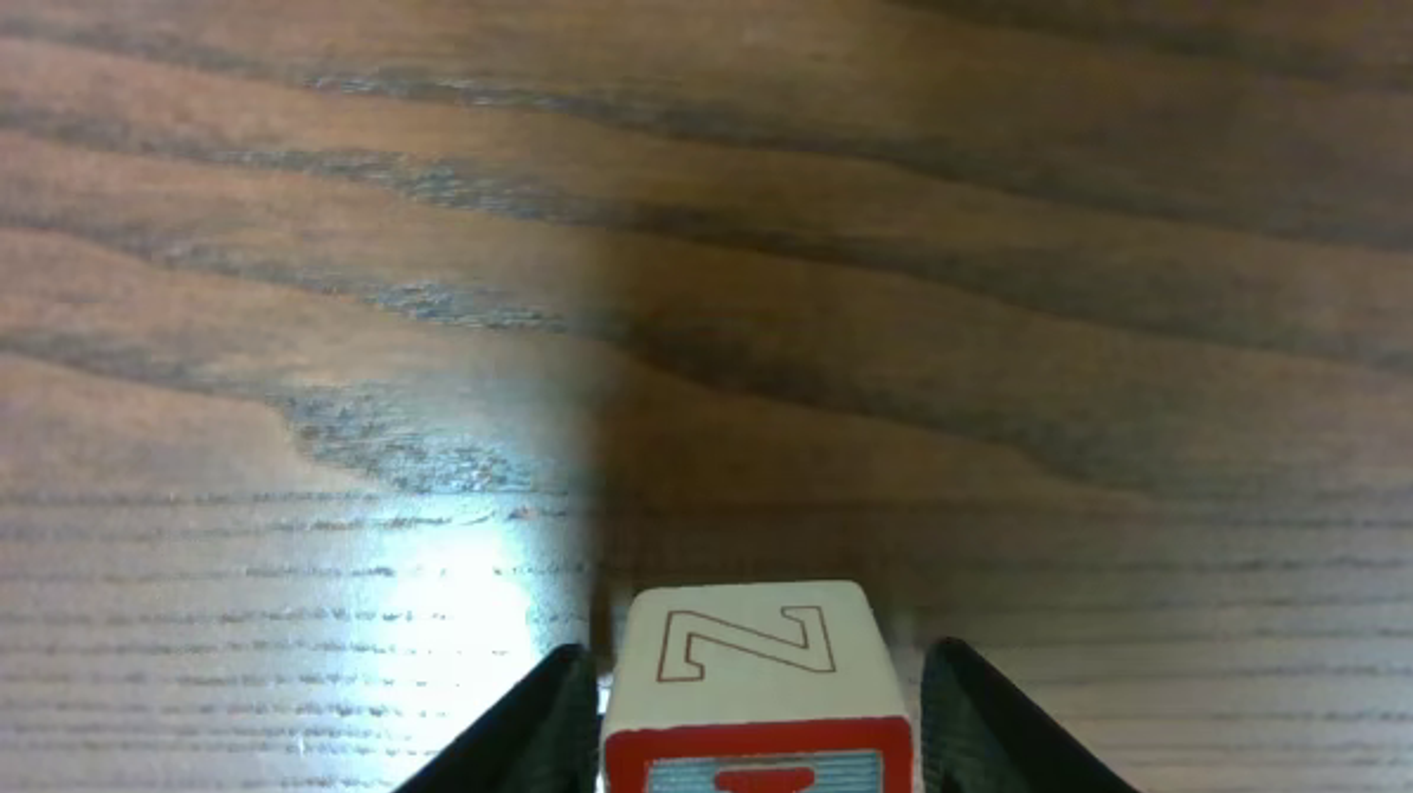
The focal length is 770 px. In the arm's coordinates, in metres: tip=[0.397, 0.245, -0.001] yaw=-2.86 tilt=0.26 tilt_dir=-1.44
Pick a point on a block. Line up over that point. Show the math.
Block: pixel (760, 753)
Where the gripper would land: (748, 704)
Error right in the image ≈ 0.001 m
Error up in the image ≈ 0.007 m, ignoring height (the point only appears below the landing spot because of the viewpoint)
Image right, in the arm's axes = (cos(yaw), sin(yaw)) = (cos(-2.86), sin(-2.86)) = (-0.961, -0.278)
Image up, in the arm's axes = (-sin(yaw), cos(yaw)) = (0.278, -0.961)
Move = error right × image right + error up × image up = 0.001 × (-0.961, -0.278) + 0.007 × (0.278, -0.961) = (0.001, -0.007) m
Target = tip + move = (0.397, 0.245) + (0.001, -0.007) = (0.398, 0.238) m
Length of the move = √(0.001² + (-0.007)²) = 0.007 m
Lined up already (within 0.02 m)? 0.007 < 0.02, so yes
